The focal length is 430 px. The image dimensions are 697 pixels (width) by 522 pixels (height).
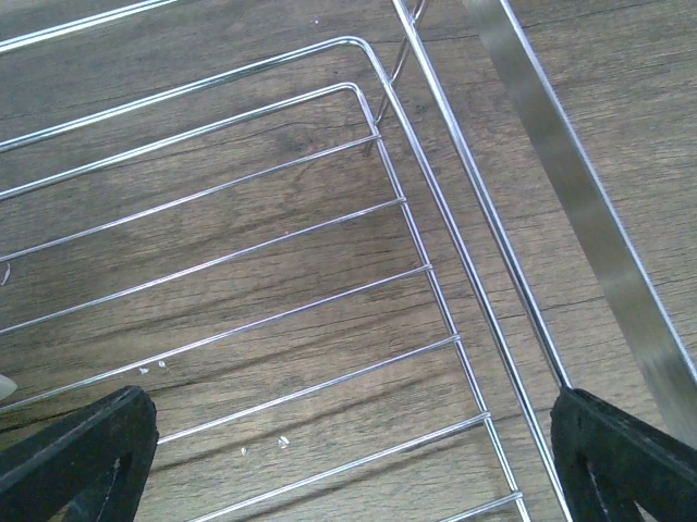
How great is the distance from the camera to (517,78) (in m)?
0.10

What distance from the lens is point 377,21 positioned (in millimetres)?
223

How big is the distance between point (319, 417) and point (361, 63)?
0.17 meters

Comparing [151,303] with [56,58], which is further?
[56,58]

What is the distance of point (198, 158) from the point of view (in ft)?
0.69

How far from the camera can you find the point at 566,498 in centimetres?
8.7

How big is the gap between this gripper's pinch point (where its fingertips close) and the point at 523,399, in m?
0.07

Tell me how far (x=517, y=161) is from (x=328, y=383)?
0.14 metres

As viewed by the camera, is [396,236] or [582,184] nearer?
[582,184]

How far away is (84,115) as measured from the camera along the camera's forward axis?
0.710 ft

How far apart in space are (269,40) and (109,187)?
112 millimetres

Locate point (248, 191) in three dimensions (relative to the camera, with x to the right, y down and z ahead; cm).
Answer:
(-4.7, -3.3, 20.5)

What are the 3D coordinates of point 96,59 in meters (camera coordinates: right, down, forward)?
(-0.133, -0.107, 0.223)

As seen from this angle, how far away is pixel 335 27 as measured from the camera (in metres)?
0.22

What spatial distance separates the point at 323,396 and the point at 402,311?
0.05 metres

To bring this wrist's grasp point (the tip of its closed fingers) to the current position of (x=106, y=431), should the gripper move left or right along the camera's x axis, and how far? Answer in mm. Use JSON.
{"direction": "left", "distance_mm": 45}

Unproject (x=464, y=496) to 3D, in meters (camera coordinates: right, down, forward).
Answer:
(0.049, 0.098, 0.175)

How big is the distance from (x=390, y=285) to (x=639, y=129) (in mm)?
146

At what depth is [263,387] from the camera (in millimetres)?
186

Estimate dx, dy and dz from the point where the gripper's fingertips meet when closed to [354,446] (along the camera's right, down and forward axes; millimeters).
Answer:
(2, 45, 85)

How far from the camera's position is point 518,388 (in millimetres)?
135

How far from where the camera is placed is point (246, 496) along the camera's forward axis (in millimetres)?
177

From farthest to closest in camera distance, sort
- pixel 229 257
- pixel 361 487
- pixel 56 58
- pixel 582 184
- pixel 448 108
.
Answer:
pixel 56 58
pixel 229 257
pixel 361 487
pixel 448 108
pixel 582 184

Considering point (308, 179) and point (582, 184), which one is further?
point (308, 179)

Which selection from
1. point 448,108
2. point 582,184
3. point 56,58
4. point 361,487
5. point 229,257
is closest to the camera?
point 582,184

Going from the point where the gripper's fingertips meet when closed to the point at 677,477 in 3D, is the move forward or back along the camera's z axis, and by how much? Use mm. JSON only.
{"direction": "back", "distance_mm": 36}

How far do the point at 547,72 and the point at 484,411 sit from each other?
170 millimetres
